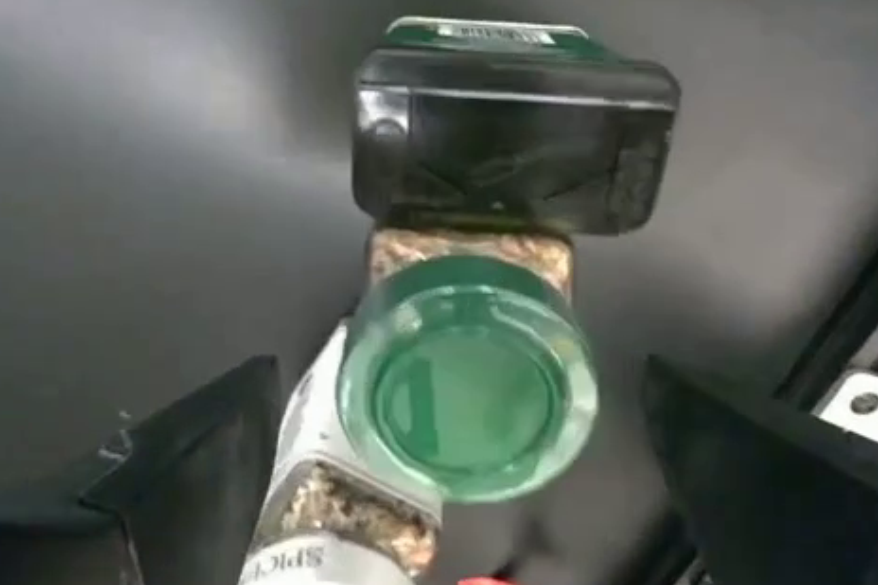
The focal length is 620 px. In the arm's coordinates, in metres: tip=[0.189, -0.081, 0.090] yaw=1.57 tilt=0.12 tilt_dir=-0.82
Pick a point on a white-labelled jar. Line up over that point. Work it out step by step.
White-labelled jar: pixel (337, 542)
Spot straight below the gripper: (478, 386)
Error right in the image ≈ -0.030 m
Error up in the image ≈ -0.048 m
Image right, in the arm's axes = (cos(yaw), sin(yaw)) = (cos(1.57), sin(1.57)) = (0.001, 1.000)
Image up, in the arm's axes = (-sin(yaw), cos(yaw)) = (-1.000, 0.001)
Move = error right * image right + error up * image up = -0.030 * (0.001, 1.000) + (-0.048) * (-1.000, 0.001) = (0.048, -0.030) m
Goal = tip + move = (0.189, -0.081) + (0.048, -0.030) = (0.237, -0.111) m
Distance to move = sqrt(0.048^2 + (-0.030)^2) = 0.057 m
Lined up already (within 0.02 m)? 0.057 >= 0.02, so no
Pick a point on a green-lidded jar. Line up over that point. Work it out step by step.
Green-lidded jar: pixel (470, 385)
Spot straight below the gripper: (478, 386)
Error right in the image ≈ -0.002 m
Error up in the image ≈ 0.005 m
Image right, in the arm's axes = (cos(yaw), sin(yaw)) = (cos(1.57), sin(1.57)) = (0.001, 1.000)
Image up, in the arm's axes = (-sin(yaw), cos(yaw)) = (-1.000, 0.001)
Move = error right * image right + error up * image up = -0.002 * (0.001, 1.000) + 0.005 * (-1.000, 0.001) = (-0.005, -0.002) m
Goal = tip + move = (0.189, -0.081) + (-0.005, -0.002) = (0.184, -0.083) m
Distance to move = sqrt((-0.005)^2 + (-0.002)^2) = 0.005 m
Lined up already (within 0.02 m)? 0.005 < 0.02, so yes
